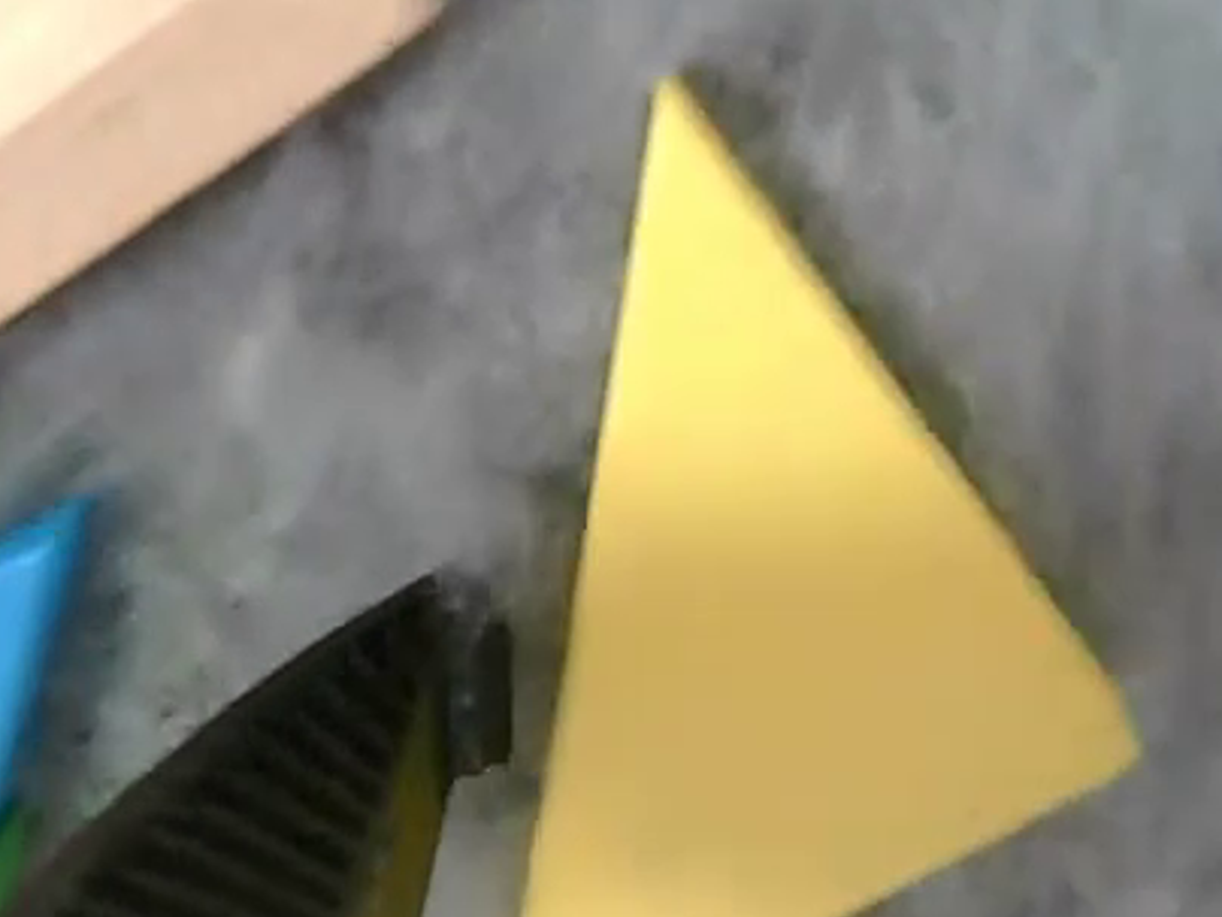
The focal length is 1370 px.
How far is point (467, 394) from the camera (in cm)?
11.8
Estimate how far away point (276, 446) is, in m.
0.119
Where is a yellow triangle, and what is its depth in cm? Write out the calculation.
Location: (824, 694)
Endpoints: (579, 585), (1098, 670)
Apparent size = sqrt((1098 - 579)^2 + (670 - 585)^2) = 526 px
Real size ≈ 4.7 cm
Depth = focal length * real size / apparent size = 1370 * 4.7 / 526 = 12.2 cm
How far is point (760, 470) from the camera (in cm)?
11.5
